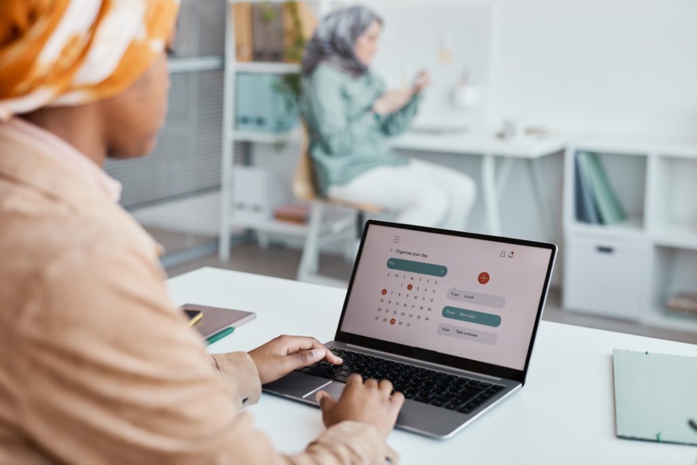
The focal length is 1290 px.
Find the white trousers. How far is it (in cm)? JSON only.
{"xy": [414, 193], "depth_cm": 419.8}
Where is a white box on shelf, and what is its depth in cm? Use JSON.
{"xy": [606, 277], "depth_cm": 427.6}
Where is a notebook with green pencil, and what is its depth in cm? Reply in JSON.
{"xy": [218, 318], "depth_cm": 238.3}
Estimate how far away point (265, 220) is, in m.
5.08
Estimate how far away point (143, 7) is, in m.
1.79
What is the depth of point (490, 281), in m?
2.23
